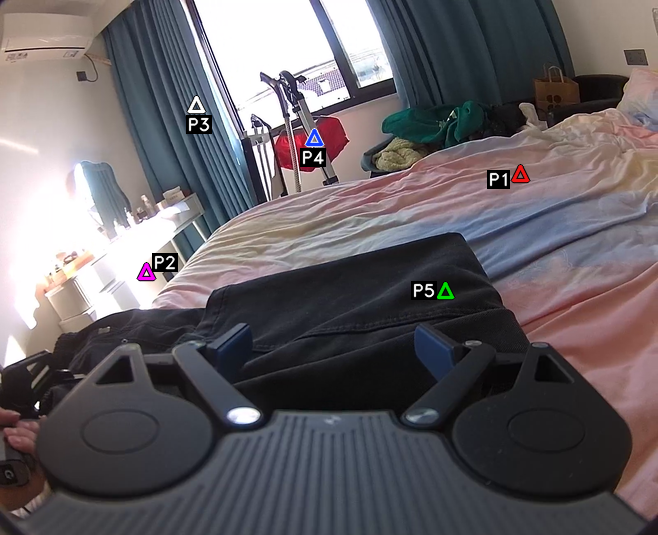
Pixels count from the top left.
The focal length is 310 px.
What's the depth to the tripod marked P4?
Approx. 132.4 cm

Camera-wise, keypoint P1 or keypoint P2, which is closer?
Keypoint P1

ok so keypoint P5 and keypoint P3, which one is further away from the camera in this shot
Keypoint P3

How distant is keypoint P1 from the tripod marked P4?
Approx. 98.4 cm

